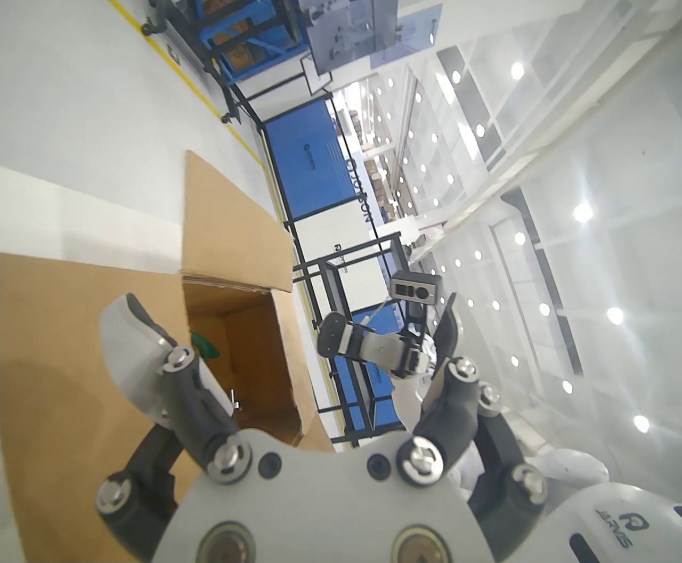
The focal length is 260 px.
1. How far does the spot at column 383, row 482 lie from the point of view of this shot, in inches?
about 2 inches
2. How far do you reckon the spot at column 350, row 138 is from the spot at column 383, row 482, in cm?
about 401 centimetres
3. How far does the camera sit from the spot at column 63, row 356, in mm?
about 117 millimetres
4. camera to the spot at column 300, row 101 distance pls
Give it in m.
about 3.25 metres
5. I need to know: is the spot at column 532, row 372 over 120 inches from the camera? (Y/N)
Y
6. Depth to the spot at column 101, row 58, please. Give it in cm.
about 114 centimetres
